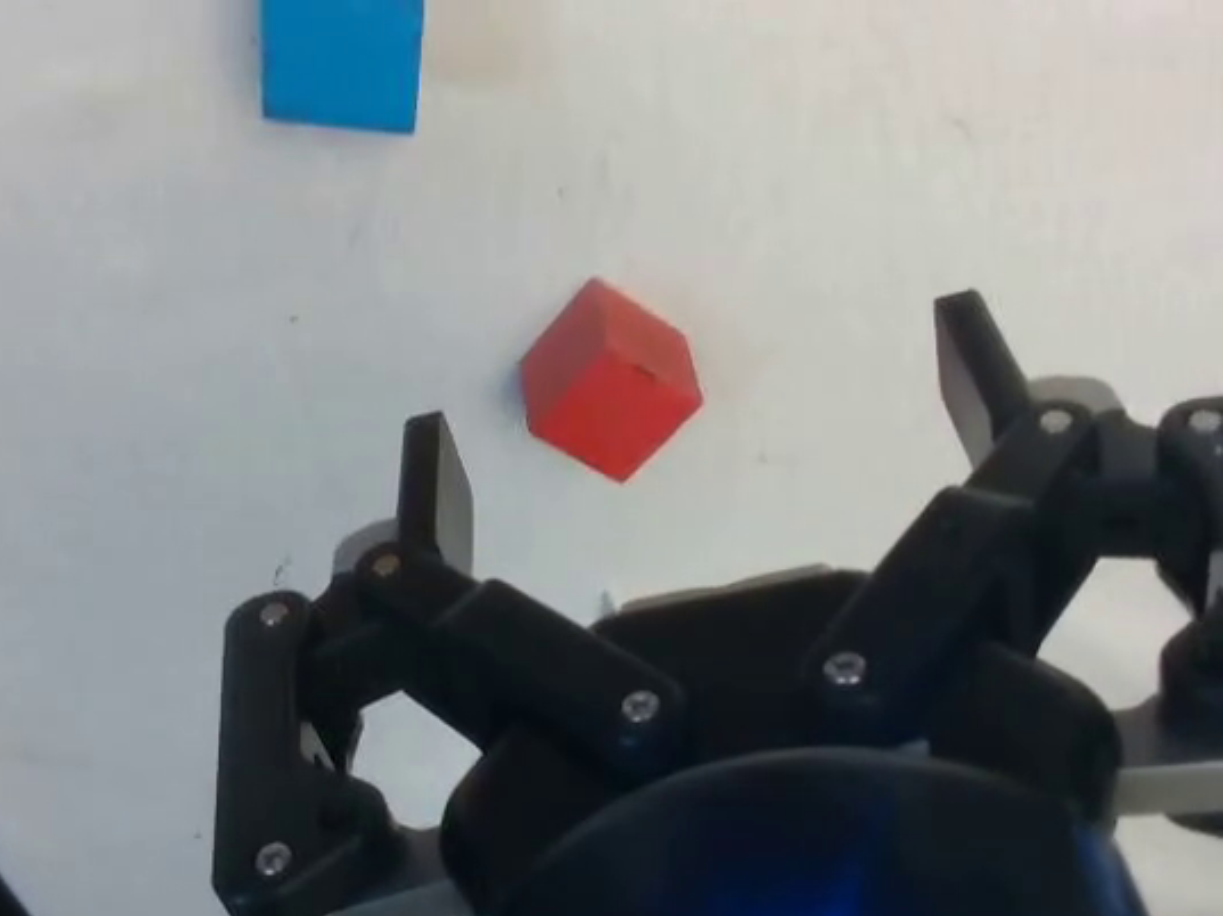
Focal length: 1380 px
Judging by the image, how wide do you think the red block near [613, 411] is? Answer in a sentence.
=> From the image, the width of the red block near [613, 411] is estimated at 68 mm.
For the red block near [613, 411] and the blue block near [345, 55], which is farther from the camera? Answer in a sentence.
=> Of the red block near [613, 411] and the blue block near [345, 55], the one sitting further away is the red block.
Judging from the image, how far is the blue block near [345, 55] from the red block near [613, 411]? Answer in a sentence.
=> The red block near [613, 411] lies at a distance from the blue block near [345, 55] of about 169 mm.
